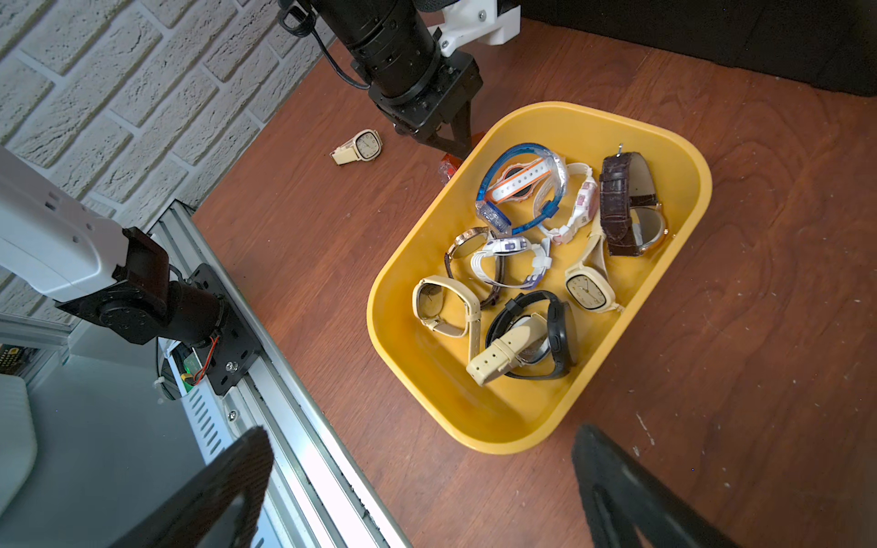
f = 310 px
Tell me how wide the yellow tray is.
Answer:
16.6 cm
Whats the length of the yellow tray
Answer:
24.0 cm
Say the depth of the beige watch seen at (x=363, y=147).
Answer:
40.6 cm
